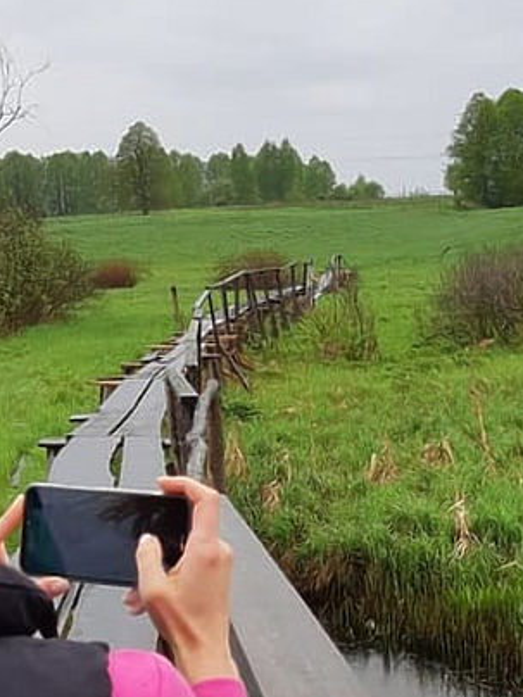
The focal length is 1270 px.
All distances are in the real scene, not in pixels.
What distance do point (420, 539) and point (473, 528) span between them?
0.49 meters

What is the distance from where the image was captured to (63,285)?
99.3 ft

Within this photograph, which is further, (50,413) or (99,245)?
(99,245)

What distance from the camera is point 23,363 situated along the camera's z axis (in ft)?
66.9

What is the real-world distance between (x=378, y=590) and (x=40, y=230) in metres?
22.7

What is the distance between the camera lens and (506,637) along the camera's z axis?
8500 mm

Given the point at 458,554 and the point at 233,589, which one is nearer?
the point at 233,589

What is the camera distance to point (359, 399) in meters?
17.1

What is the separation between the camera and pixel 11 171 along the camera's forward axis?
144 feet

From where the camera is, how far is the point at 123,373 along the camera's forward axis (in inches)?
498

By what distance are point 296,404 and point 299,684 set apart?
15.0 metres

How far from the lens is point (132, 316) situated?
29.5 m

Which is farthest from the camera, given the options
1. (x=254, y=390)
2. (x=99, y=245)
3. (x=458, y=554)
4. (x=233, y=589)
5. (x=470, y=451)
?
(x=99, y=245)

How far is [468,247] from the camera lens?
37.9 metres

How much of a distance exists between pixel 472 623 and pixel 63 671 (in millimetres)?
8135

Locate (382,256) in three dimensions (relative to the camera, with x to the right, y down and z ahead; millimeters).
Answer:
(4868, -3648, 51653)

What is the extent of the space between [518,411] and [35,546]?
568 inches

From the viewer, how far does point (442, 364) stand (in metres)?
20.9

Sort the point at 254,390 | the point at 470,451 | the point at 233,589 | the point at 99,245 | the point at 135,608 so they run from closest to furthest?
the point at 135,608 < the point at 233,589 < the point at 470,451 < the point at 254,390 < the point at 99,245

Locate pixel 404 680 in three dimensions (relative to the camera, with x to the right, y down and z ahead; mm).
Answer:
(994, 2300, 8586)

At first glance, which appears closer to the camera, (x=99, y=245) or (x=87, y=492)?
(x=87, y=492)

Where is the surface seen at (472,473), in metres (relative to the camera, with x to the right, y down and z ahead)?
(1.93, 1.15, 11.56)

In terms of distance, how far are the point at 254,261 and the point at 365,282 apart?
4048 millimetres
